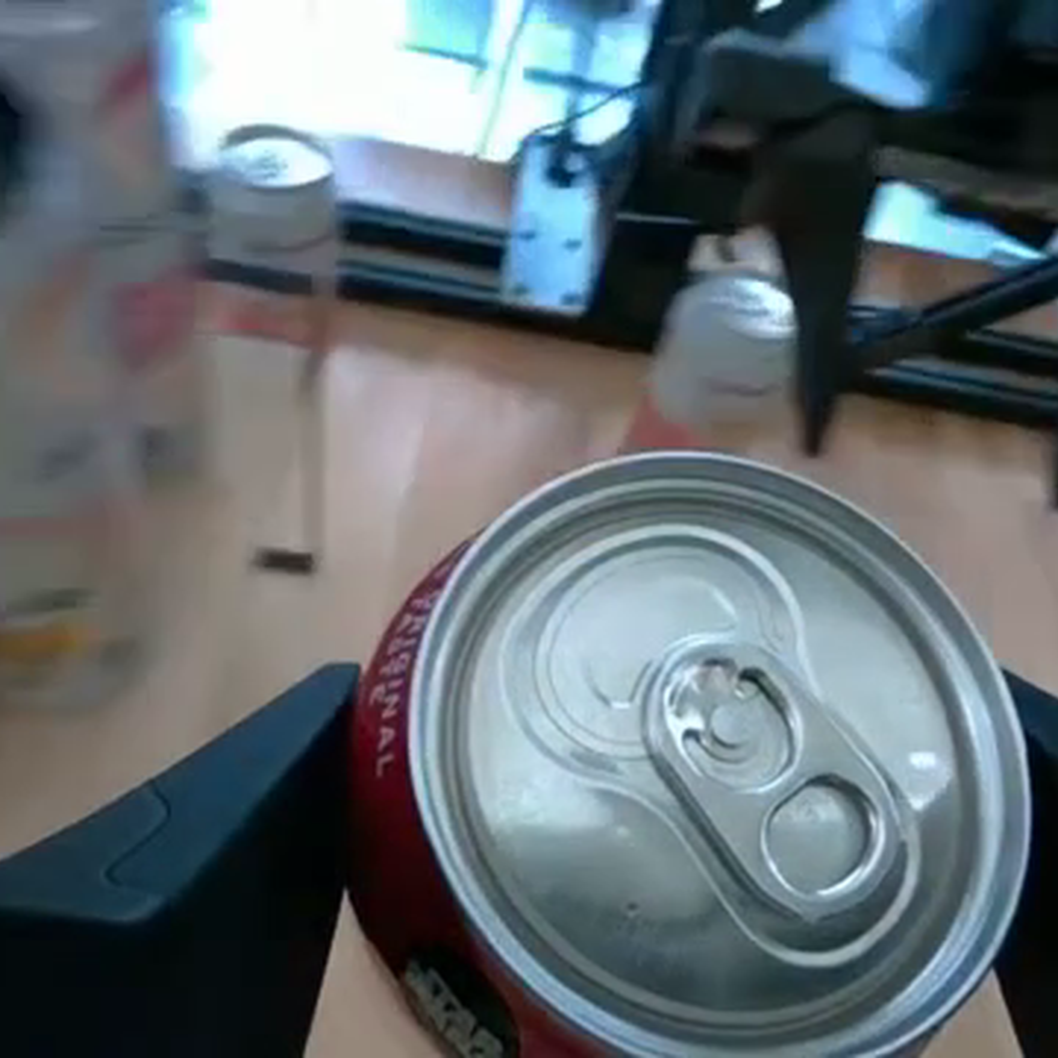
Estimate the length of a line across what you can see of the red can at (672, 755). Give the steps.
Real size ≈ 5.8 cm
Edges: (354, 755), (1024, 755)
Size in pixels = 1024 - 354 = 670 px
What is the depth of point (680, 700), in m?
0.079
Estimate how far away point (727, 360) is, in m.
0.458
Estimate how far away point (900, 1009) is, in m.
0.072
